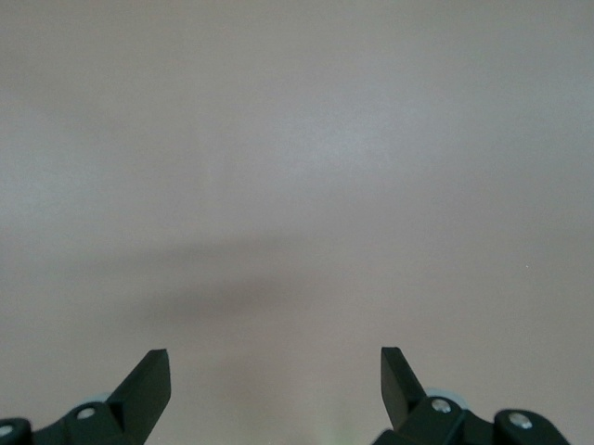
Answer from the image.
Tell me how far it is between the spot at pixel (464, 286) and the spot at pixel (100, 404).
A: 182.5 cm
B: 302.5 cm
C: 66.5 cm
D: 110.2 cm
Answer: C: 66.5 cm
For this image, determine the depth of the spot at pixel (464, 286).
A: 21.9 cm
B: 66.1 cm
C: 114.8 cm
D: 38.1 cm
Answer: B: 66.1 cm
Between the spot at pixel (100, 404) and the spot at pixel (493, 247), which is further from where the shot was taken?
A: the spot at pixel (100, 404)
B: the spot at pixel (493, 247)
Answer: B: the spot at pixel (493, 247)
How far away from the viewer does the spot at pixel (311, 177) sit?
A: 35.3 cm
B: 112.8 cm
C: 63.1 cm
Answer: C: 63.1 cm
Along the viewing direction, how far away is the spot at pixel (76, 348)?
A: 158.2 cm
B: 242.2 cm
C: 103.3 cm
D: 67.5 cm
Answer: D: 67.5 cm
